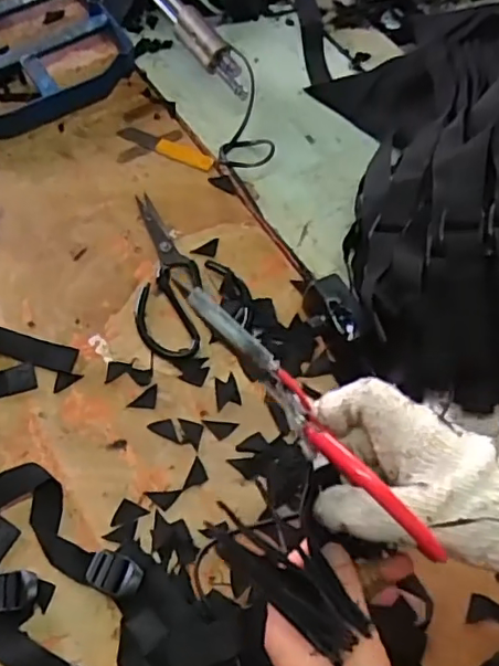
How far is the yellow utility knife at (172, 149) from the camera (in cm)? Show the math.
Opposite edges: (120, 129), (215, 165)
True size across the view ≈ 11.1 cm
Apparent size = √((215 − 120)² + (165 − 129)²) = 102 px
Focal length ≈ 630 px
Distance = focal length × true size ÷ apparent size = 630 × 11.1 ÷ 102 = 68.6 cm
